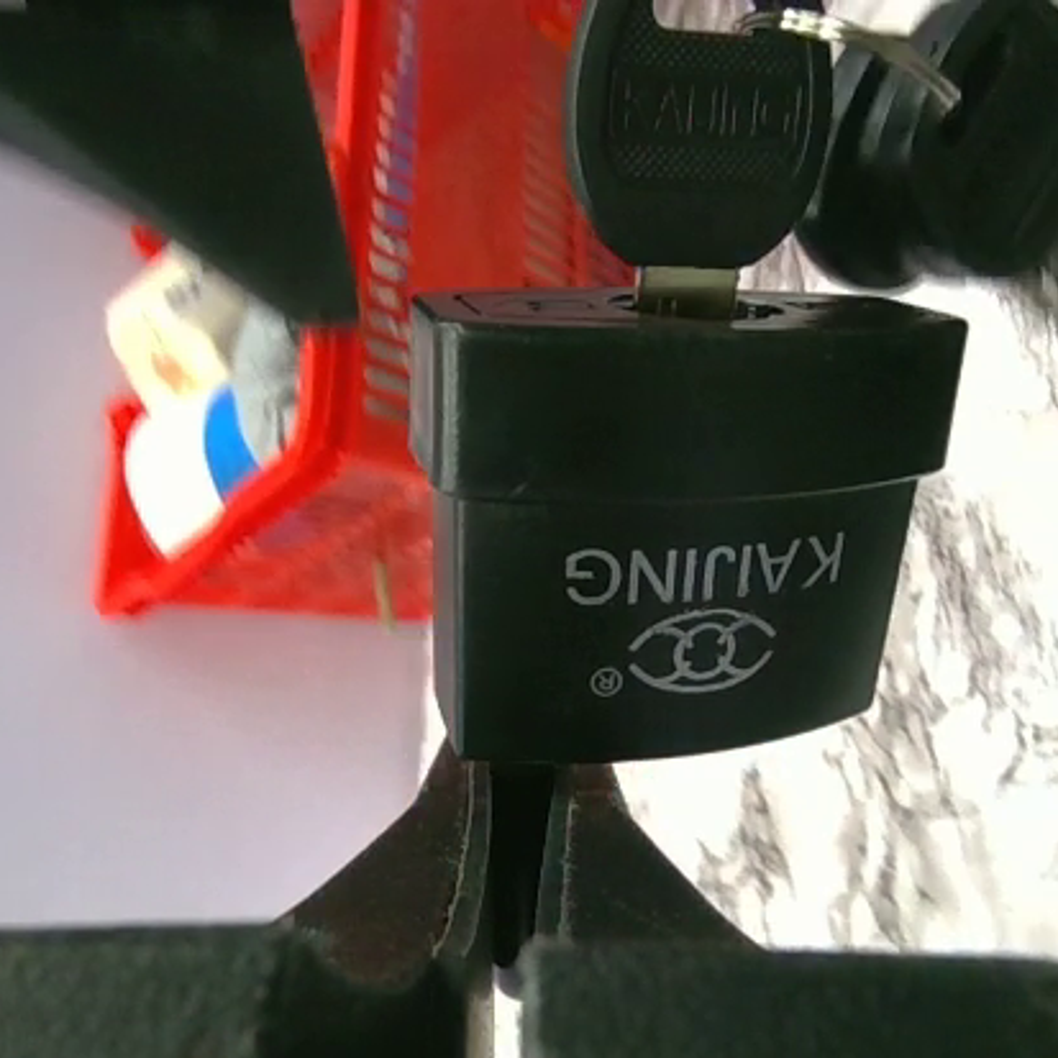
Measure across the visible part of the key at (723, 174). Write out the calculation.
Actual span ~ 2.4 cm
Endpoints: (567, 136), (808, 196)
Apparent span = sqrt((808 - 567)**2 + (196 - 136)**2) = 248 px
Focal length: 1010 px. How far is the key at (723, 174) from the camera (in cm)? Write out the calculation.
Depth = focal length * actual span / apparent span = 1010 * 2.4 / 248 = 9.8 cm
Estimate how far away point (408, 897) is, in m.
0.086
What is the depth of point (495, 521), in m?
0.096
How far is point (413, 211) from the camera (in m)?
0.505
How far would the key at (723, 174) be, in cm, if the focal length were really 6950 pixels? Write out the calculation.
Depth = focal length * actual span / apparent span = 6950 * 2.4 / 248 = 67.3 cm
